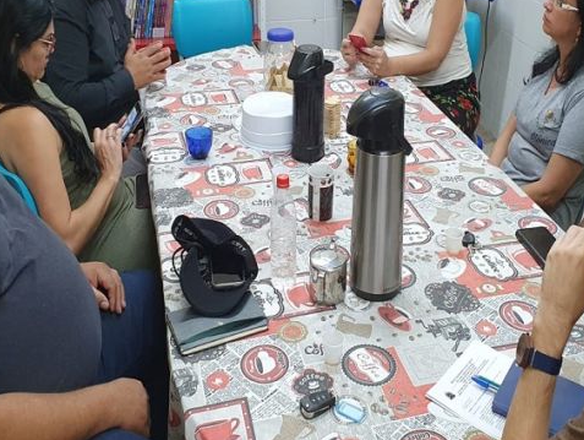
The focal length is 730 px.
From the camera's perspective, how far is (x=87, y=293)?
1.55 metres

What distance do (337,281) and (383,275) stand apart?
0.09 m

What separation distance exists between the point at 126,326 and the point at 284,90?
1.02 meters

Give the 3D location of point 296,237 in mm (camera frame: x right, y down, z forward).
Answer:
(12, 39, 1704)

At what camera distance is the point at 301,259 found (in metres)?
1.62

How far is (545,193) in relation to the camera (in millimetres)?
2242

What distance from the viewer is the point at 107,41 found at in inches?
106

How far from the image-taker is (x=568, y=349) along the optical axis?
1.35 m

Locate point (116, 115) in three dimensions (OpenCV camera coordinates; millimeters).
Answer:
(-661, -394, 2754)

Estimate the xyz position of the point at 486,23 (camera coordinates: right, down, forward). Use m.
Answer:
(1.12, -1.12, 4.10)

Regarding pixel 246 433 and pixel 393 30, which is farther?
pixel 393 30

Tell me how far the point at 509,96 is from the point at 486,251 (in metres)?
2.58

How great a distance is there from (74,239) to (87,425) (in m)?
0.69

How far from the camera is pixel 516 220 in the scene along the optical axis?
1775 millimetres

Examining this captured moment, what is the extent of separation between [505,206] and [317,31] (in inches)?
109

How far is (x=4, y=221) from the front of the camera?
134cm

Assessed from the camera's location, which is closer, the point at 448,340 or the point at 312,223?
the point at 448,340

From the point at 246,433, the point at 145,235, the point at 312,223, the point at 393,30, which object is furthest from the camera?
the point at 393,30

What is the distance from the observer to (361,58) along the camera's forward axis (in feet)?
8.92

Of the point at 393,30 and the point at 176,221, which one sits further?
the point at 393,30

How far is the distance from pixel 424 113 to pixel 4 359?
5.19 feet

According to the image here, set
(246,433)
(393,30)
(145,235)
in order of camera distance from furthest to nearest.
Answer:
1. (393,30)
2. (145,235)
3. (246,433)

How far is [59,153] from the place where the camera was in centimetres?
191
